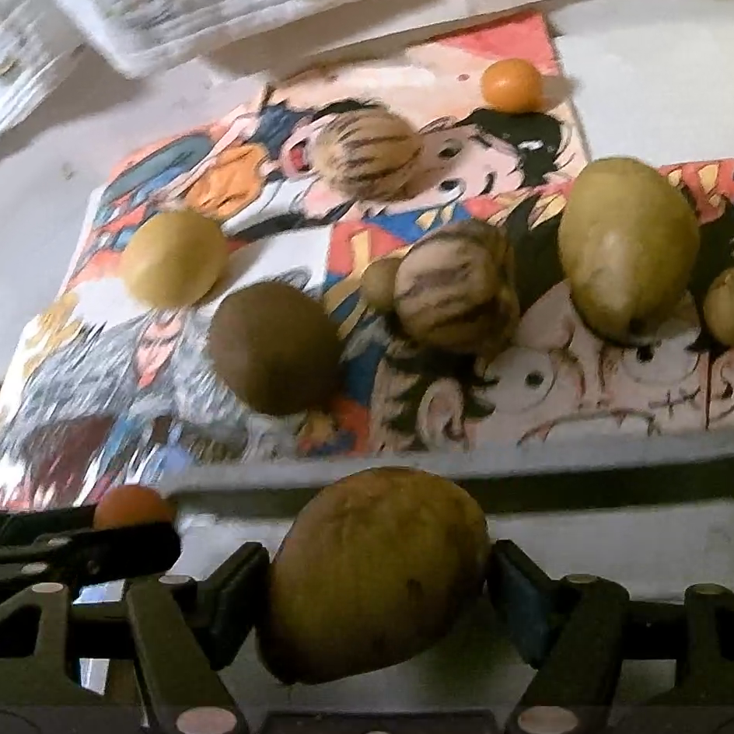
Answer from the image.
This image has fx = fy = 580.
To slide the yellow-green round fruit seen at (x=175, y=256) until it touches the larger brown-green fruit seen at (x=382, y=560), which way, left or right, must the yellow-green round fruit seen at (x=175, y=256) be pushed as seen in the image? right
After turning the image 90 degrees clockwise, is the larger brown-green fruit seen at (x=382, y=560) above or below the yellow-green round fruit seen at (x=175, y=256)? below
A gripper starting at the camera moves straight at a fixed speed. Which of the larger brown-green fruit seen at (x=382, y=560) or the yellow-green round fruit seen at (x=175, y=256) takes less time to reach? the larger brown-green fruit
